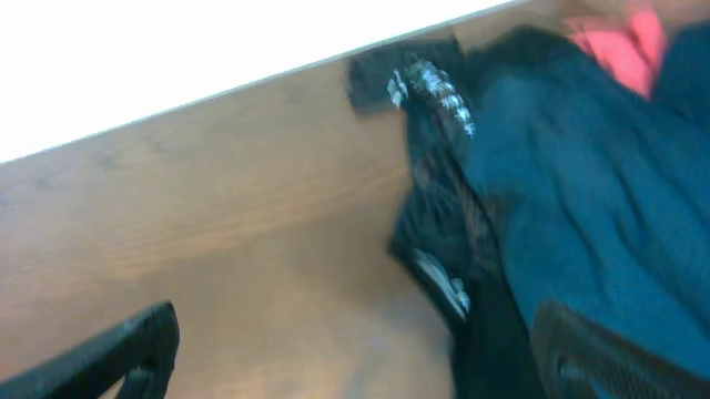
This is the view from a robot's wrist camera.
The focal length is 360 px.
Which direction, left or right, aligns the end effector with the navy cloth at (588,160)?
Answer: right
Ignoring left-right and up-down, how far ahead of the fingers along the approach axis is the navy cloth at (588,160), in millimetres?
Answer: 298
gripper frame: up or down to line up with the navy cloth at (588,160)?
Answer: down
